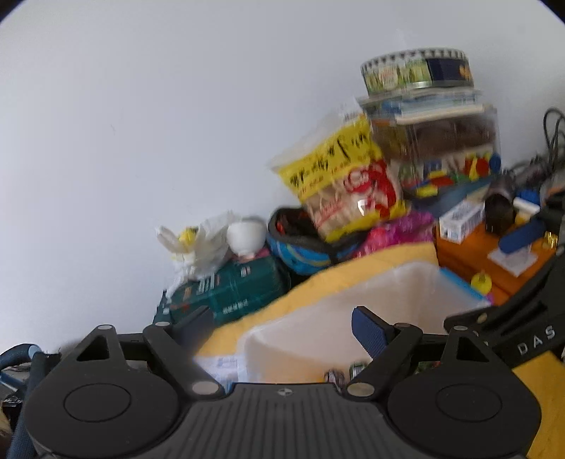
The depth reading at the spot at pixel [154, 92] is 483 millimetres.
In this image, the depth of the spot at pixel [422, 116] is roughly 361 millimetres.
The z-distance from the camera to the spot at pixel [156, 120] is 513 millimetres.
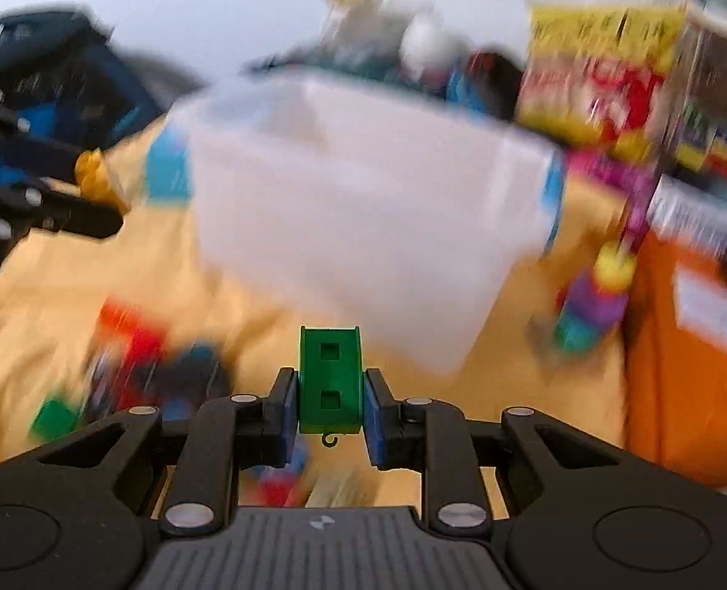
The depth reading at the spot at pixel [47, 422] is 211 millimetres.
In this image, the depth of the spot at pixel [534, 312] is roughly 390 millimetres.
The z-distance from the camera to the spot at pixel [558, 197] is 262 millimetres.
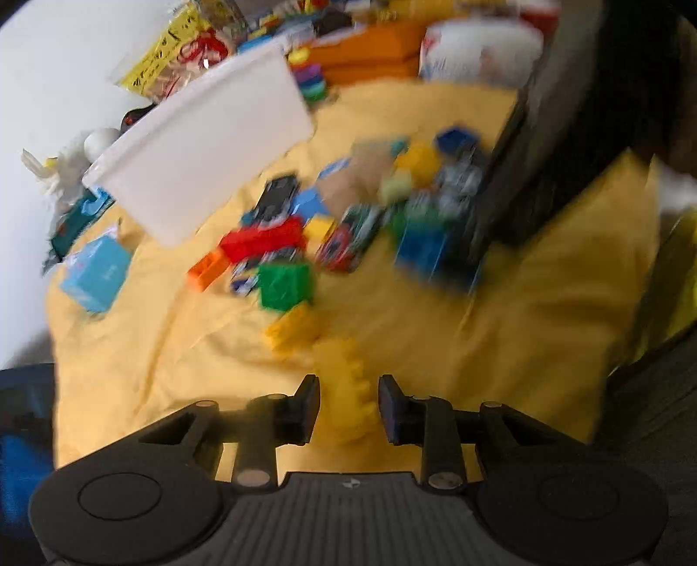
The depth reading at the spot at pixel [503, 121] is 256 millimetres.
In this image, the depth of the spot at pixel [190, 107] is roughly 238 millimetres.
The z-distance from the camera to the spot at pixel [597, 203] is 172 millimetres.
